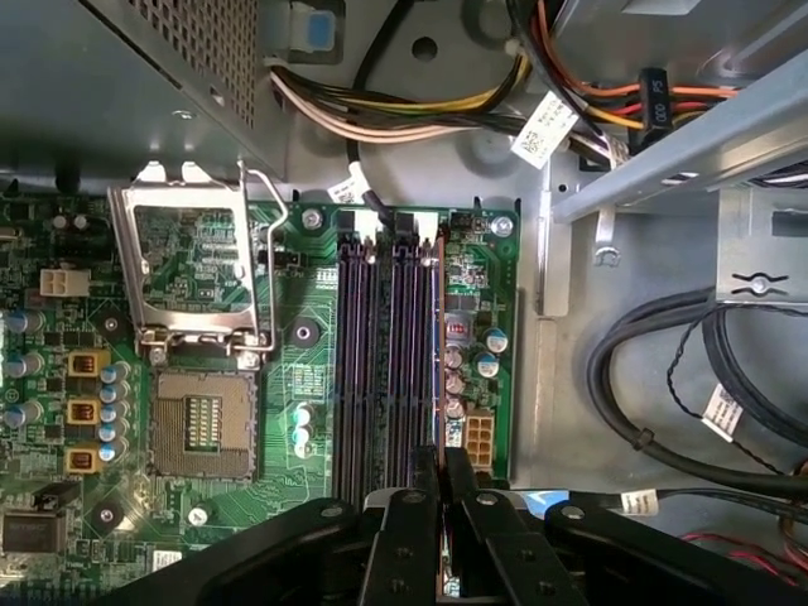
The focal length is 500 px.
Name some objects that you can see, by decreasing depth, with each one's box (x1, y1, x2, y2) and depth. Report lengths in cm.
- black cable: [586, 302, 808, 499], 19.8 cm
- black cable: [346, 0, 415, 163], 19.6 cm
- green motherboard: [0, 194, 519, 603], 19.4 cm
- black cable: [569, 487, 808, 524], 19.1 cm
- metal drive bracket: [109, 162, 288, 370], 18.7 cm
- black cable: [702, 308, 808, 447], 17.3 cm
- red wire: [611, 101, 710, 116], 16.7 cm
- metal drive bracket: [716, 187, 808, 306], 14.6 cm
- black cable: [506, 0, 603, 139], 14.3 cm

